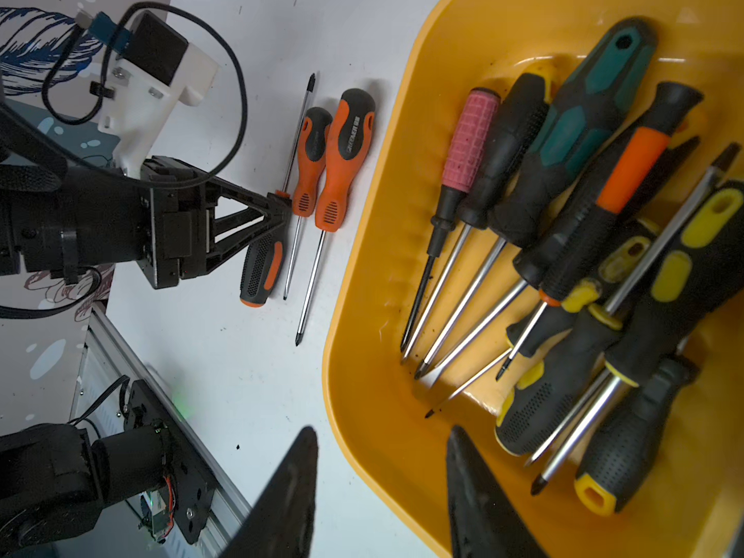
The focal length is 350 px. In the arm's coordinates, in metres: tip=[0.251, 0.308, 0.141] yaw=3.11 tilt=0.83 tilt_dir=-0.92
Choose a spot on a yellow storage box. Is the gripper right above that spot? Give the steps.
Yellow storage box: pixel (469, 20)
Going straight down, the gripper lands at: (501, 371)
Offset right in the image ≈ 0.005 m, after correcting for the viewing angle (in raw pixels, the point is left of the landing spot)
Offset up in the image ≈ 0.170 m
Image right, in the arm's axes = (cos(yaw), sin(yaw)) = (cos(3.11), sin(3.11)) = (-1.000, 0.032)
Image up, in the arm's axes = (-sin(yaw), cos(yaw)) = (-0.032, -1.000)
Move = offset right × image right + offset up × image up = 0.005 × (-1.000, 0.032) + 0.170 × (-0.032, -1.000) = (-0.010, -0.170) m
New position = tip + move = (0.251, 0.308) + (-0.010, -0.170) = (0.241, 0.138) m
Length of the move = √((-0.010)² + (-0.170)²) = 0.170 m
Lined up (within 0.02 m)? 0.170 ≥ 0.02, so no
